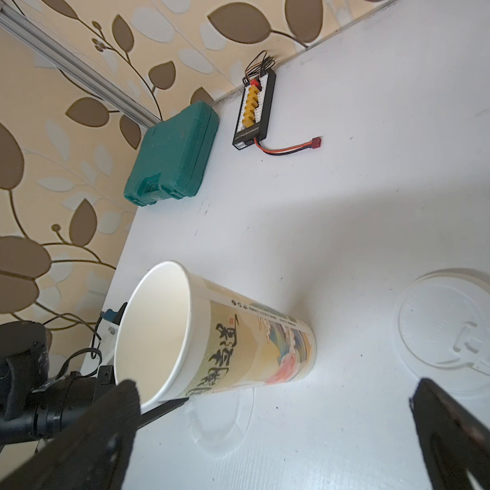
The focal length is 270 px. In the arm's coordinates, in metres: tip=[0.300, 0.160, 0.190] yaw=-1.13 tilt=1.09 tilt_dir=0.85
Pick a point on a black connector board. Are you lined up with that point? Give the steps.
Black connector board: pixel (257, 131)
Where the gripper would land, going straight down: (408, 398)
Offset right in the image ~ -0.148 m
Offset up in the image ~ 0.359 m
Image right, in the arm's axes = (cos(yaw), sin(yaw)) = (cos(-1.13), sin(-1.13)) = (0.427, -0.904)
Image up, in the arm's axes = (-sin(yaw), cos(yaw)) = (0.904, 0.427)
Move = offset right * image right + offset up * image up = -0.148 * (0.427, -0.904) + 0.359 * (0.904, 0.427) = (0.261, 0.287) m
New position = tip + move = (0.300, 0.160) + (0.261, 0.287) = (0.561, 0.447) m
Distance to move = sqrt(0.261**2 + 0.287**2) = 0.388 m
Lined up (within 0.02 m)? 0.388 >= 0.02, so no
